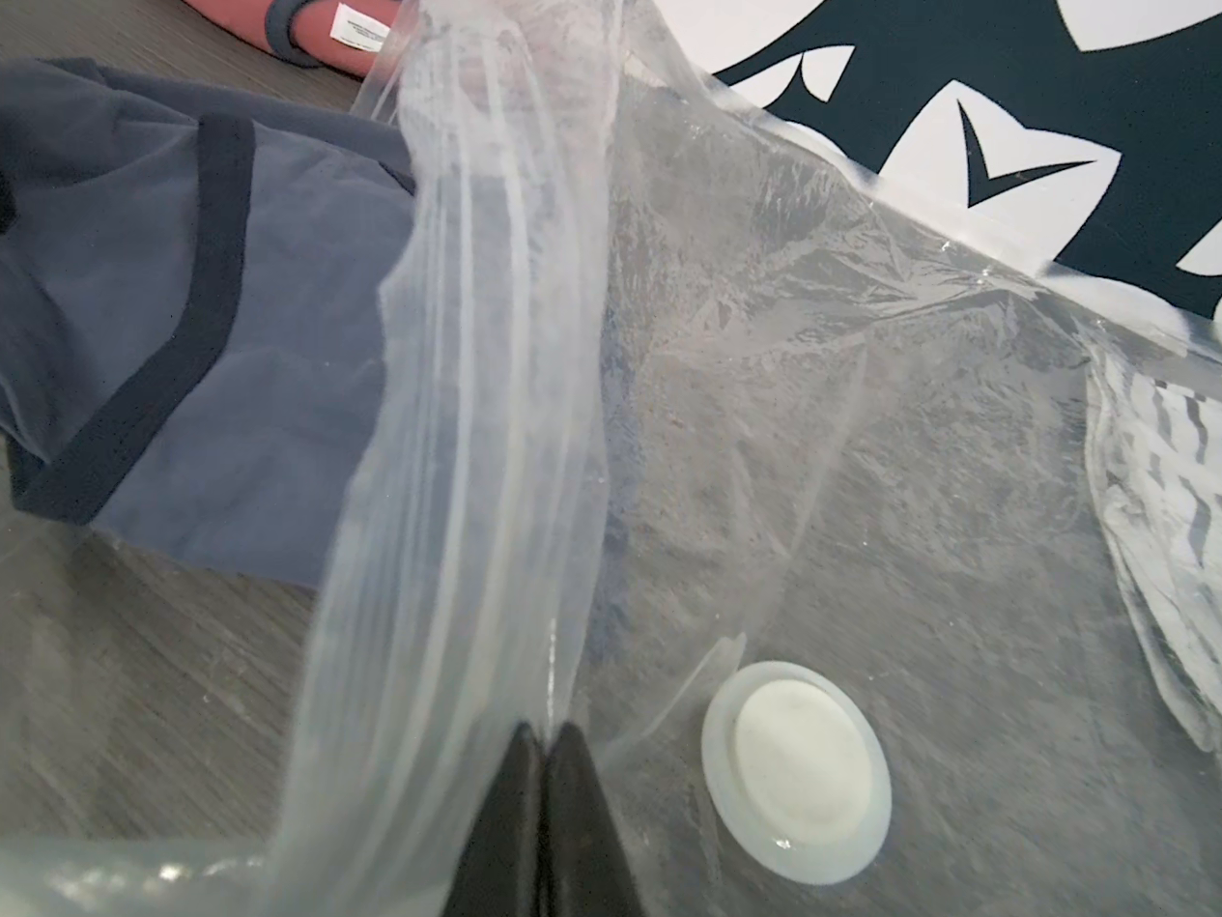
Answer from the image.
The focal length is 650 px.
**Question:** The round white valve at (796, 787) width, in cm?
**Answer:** Just about 5.5 centimetres.

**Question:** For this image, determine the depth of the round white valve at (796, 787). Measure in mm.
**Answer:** Looks like 190 millimetres.

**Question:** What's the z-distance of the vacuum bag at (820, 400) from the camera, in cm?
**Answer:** Its depth is about 29.4 centimetres.

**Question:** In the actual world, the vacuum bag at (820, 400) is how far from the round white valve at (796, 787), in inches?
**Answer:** Somewhere around 6.1 inches.

